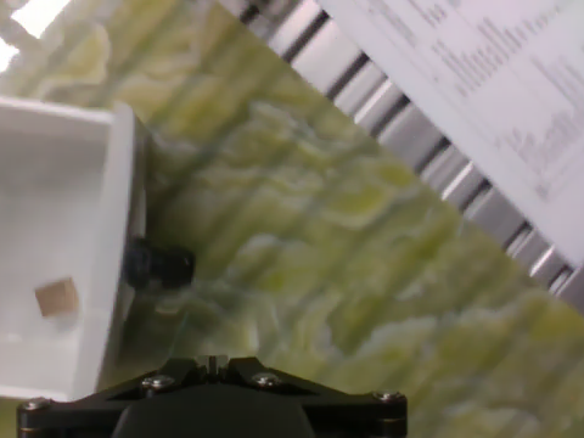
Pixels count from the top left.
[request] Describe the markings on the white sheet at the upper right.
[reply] Blurry grey printed marks
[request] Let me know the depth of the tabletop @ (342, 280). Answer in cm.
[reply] 37.3 centimeters
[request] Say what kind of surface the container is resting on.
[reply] It rests on a green and yellowish surface with a marbled look.
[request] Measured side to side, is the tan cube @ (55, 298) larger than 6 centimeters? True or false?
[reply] false
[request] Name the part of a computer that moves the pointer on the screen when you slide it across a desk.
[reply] The mouse
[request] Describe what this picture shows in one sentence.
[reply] A blurry view from above a gripper shows a white container with a small tan block inside, a black object beside it, and a ribbed metallic strip and a printed white sheet at the upper right.
